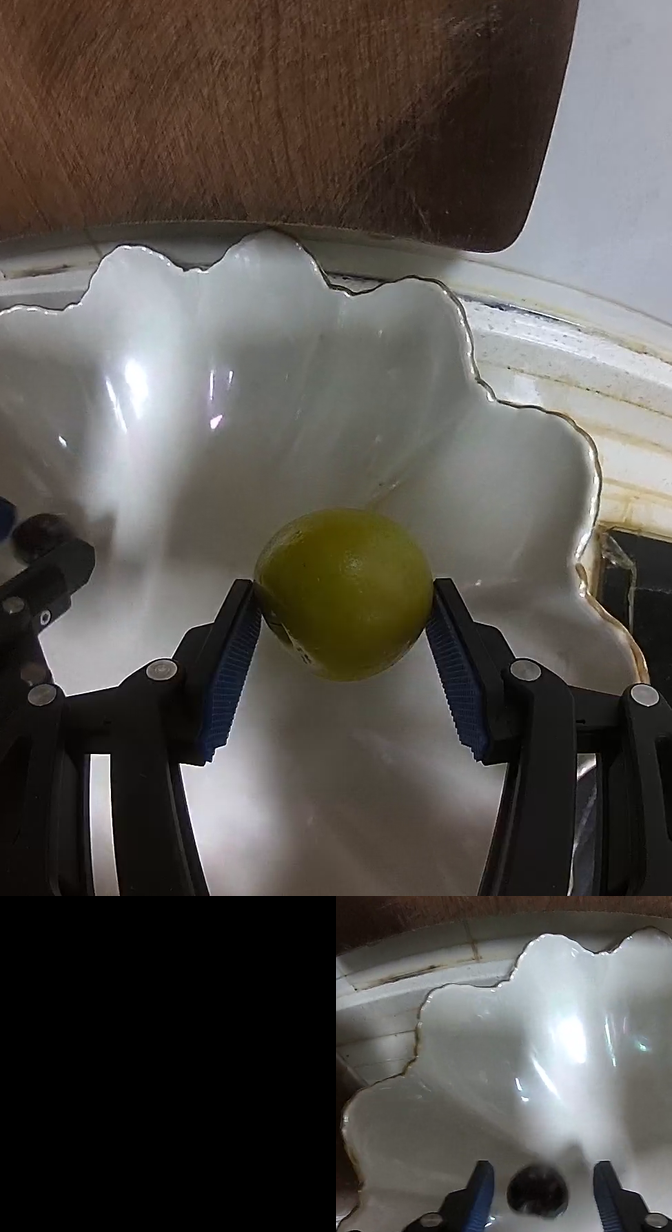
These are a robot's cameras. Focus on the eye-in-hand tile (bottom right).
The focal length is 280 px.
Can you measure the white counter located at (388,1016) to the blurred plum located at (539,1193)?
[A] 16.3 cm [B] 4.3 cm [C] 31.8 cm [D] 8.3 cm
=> A
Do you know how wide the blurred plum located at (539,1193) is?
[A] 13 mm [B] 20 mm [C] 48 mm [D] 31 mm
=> D
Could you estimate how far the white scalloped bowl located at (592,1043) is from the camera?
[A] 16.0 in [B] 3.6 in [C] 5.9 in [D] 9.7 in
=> C
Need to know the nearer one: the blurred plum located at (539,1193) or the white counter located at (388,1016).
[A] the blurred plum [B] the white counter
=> A
